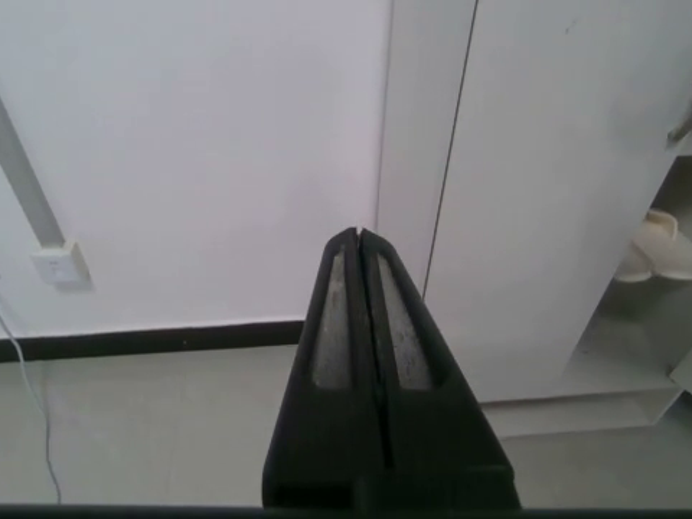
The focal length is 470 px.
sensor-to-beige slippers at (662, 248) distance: 0.755 m.
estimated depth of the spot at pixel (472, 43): 0.396 m.
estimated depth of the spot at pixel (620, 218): 0.551 m.
